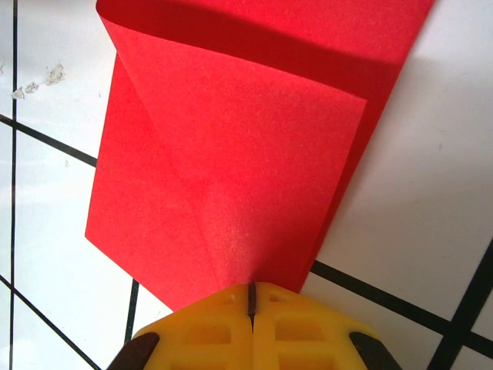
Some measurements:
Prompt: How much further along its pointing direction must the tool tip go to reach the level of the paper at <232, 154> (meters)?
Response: The paper at <232, 154> is 0.016 m ahead.

